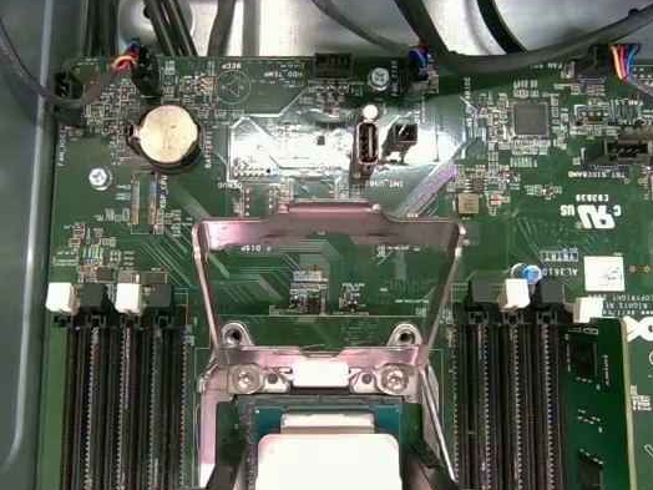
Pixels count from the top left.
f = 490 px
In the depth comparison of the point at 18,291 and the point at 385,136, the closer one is the point at 18,291.
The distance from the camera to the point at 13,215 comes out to 5.6 inches.
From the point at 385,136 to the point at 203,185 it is 2.5 inches.
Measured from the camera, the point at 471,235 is 6.6 inches away.
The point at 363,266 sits 6.4 inches from the camera.
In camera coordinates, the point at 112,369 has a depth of 6.0 inches.
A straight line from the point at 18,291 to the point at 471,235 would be 5.7 inches long.
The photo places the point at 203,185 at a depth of 6.5 inches.
